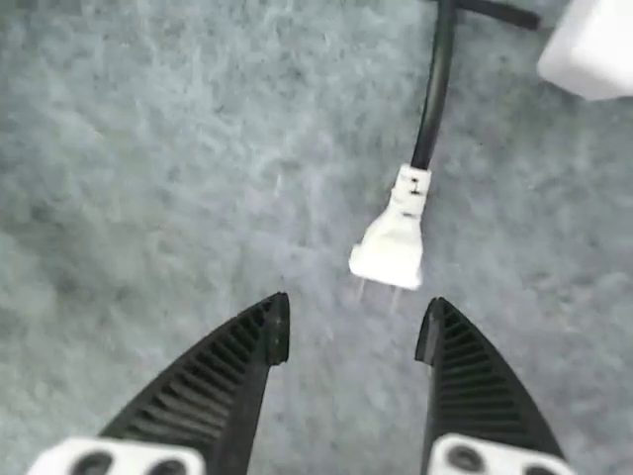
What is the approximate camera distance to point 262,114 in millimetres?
140

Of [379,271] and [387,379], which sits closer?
[379,271]

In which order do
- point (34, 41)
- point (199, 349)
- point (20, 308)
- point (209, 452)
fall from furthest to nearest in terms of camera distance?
point (20, 308) → point (34, 41) → point (199, 349) → point (209, 452)

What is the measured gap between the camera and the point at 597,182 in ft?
0.472

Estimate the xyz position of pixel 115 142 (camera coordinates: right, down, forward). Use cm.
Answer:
(-6.9, -3.1, 14.5)

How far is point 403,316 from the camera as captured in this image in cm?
16.2

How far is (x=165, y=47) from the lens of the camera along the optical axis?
135 mm

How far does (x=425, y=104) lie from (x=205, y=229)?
0.272ft

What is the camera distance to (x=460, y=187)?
146 millimetres

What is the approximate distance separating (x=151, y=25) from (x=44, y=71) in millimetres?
38

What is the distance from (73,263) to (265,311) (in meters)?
0.085

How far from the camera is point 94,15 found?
133mm

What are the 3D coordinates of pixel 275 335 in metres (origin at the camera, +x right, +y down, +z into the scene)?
(-0.013, 0.025, 0.114)

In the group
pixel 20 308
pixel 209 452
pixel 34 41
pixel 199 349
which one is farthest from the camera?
pixel 20 308

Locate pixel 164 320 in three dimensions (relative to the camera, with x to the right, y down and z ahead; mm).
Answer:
(-60, 30, 166)

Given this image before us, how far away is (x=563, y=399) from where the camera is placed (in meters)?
0.171

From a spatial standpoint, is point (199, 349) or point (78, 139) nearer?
point (199, 349)

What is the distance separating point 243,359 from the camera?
10.3 cm

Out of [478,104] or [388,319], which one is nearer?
[478,104]

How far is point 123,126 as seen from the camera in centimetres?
14.3

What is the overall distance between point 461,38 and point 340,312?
97mm

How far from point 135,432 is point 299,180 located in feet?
0.294
